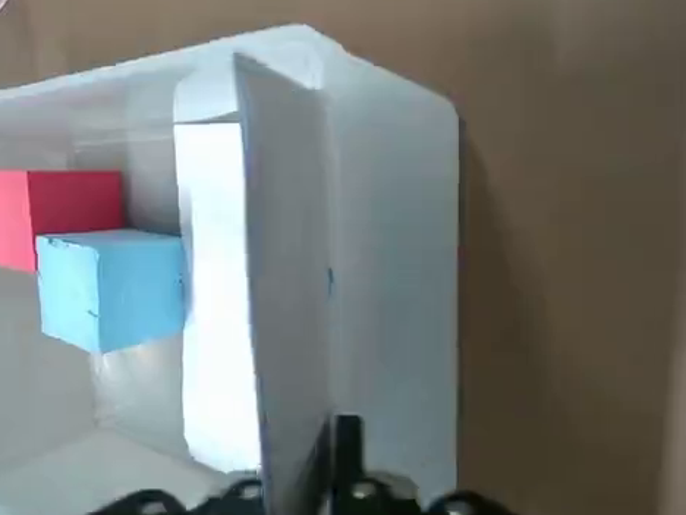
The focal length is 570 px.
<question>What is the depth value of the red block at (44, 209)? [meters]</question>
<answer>About 0.342 meters.</answer>
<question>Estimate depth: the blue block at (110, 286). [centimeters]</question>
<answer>About 31.3 centimeters.</answer>
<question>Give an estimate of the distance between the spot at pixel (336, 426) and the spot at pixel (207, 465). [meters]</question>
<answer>About 0.258 meters.</answer>
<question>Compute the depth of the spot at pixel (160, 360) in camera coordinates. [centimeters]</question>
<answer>About 38.2 centimeters.</answer>
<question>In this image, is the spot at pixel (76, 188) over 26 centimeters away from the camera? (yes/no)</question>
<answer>Yes.</answer>
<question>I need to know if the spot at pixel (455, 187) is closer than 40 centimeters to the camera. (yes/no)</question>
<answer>Yes.</answer>
